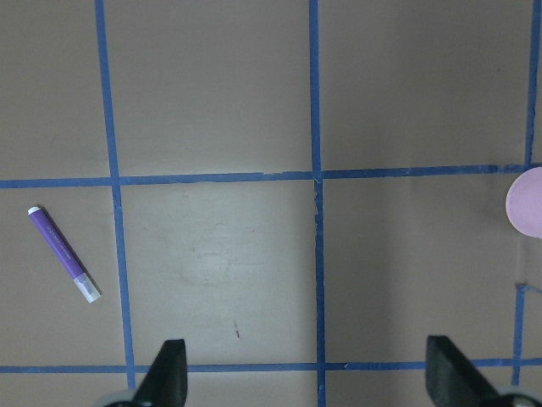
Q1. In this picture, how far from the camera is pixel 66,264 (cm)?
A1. 47.3

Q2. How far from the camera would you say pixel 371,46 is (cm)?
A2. 43.9

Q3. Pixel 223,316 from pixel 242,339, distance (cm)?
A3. 3.8

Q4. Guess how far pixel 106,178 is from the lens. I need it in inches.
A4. 18.4

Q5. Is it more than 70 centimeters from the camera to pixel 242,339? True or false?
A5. false

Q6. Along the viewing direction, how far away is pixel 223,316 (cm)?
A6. 48.7

